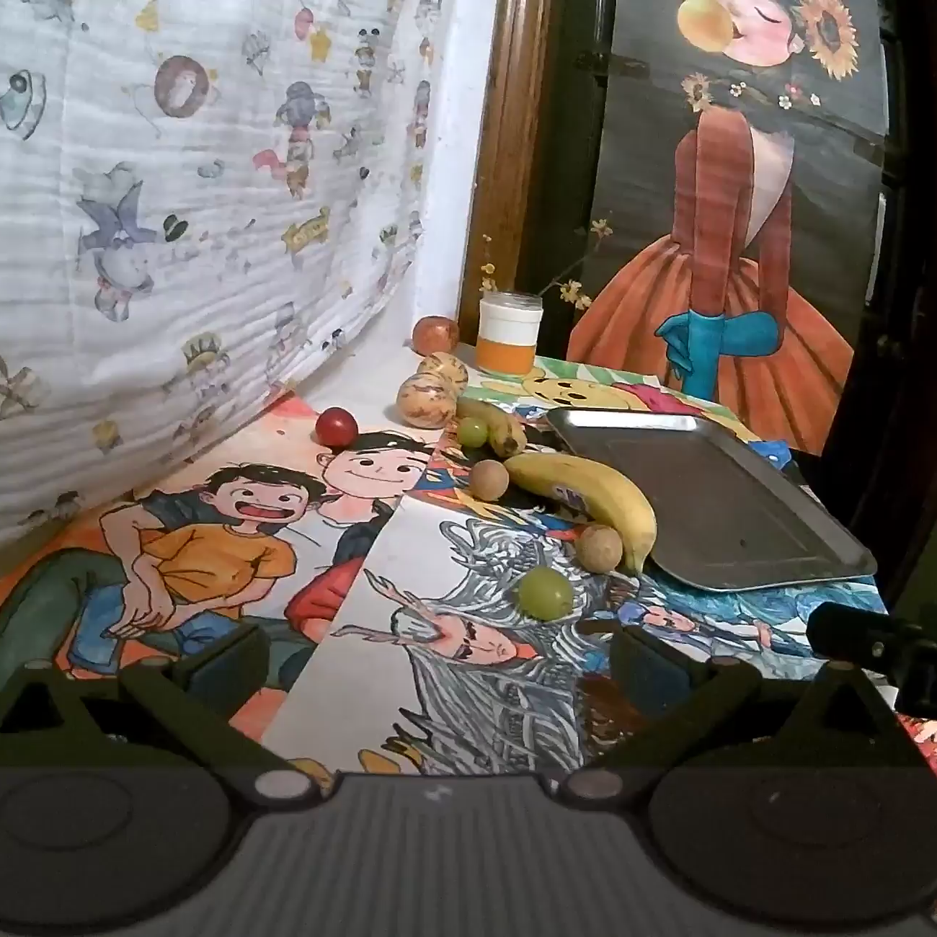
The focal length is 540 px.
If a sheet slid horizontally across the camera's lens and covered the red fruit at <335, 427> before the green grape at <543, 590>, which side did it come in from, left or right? left
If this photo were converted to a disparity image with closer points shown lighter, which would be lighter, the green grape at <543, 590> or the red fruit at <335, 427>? the green grape
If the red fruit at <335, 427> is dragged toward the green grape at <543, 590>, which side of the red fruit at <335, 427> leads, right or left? right
